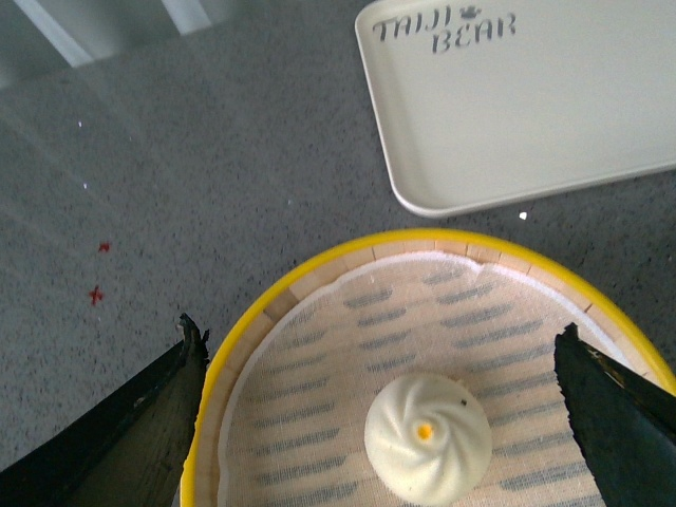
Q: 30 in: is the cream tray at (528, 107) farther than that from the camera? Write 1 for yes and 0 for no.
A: 0
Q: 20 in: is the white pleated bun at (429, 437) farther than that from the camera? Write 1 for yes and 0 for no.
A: 0
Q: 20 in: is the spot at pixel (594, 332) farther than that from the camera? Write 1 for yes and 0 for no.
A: 0
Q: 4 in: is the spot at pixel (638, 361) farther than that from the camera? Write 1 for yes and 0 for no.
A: 1
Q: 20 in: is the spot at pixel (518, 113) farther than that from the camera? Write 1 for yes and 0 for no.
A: 0
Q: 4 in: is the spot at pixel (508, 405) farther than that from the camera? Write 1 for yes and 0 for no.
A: 1
